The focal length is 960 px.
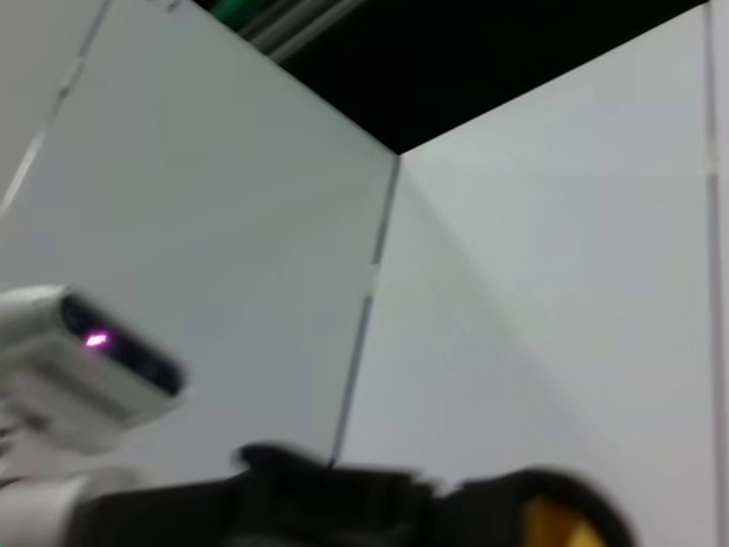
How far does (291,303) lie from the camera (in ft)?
3.237

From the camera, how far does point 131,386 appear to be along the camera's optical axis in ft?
1.173

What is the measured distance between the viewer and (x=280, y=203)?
1.011 metres

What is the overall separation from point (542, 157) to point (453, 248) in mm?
128

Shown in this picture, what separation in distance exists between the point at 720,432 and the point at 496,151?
42.3cm

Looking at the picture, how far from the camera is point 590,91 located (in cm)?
95.4

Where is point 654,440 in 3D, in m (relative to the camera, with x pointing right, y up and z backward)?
(0.210, -0.121, -0.723)

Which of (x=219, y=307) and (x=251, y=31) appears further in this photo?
(x=251, y=31)

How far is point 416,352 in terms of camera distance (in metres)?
0.964

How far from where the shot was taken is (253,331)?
944 millimetres

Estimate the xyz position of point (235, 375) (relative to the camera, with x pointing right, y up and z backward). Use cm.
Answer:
(-12.2, -9.6, -91.7)

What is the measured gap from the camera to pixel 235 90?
1.009 m

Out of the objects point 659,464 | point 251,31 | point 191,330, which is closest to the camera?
point 659,464

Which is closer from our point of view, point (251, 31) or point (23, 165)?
point (23, 165)

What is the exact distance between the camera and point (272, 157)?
1.019m

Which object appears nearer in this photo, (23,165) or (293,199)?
(23,165)

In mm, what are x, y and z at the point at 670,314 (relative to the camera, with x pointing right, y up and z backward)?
(235, -31, -761)

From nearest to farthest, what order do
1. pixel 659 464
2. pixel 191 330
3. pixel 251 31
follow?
pixel 659 464
pixel 191 330
pixel 251 31

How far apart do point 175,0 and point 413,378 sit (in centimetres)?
45.6

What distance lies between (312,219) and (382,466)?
0.274 metres

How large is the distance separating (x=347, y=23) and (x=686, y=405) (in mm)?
1847

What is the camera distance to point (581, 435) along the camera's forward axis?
0.774 m

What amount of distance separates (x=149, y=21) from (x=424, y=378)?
0.446 m
